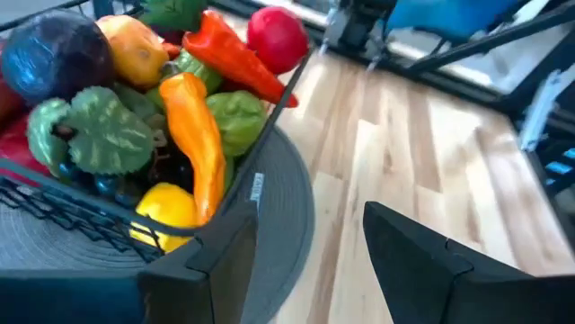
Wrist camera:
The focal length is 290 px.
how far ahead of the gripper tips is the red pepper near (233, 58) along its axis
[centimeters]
16.5 centimeters.

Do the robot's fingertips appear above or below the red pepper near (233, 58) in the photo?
Below.

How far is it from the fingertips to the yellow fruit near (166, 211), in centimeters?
12.4 centimeters.

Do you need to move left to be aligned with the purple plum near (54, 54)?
Yes.

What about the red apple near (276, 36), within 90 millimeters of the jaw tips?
No.

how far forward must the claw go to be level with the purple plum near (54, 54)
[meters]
0.079 meters.

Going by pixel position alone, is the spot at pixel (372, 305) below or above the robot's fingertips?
Below.

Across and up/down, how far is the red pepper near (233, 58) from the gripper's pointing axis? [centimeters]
Left by 5.8 centimeters, up by 5.5 centimeters.

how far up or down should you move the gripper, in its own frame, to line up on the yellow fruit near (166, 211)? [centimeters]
Down by 4.0 centimeters.

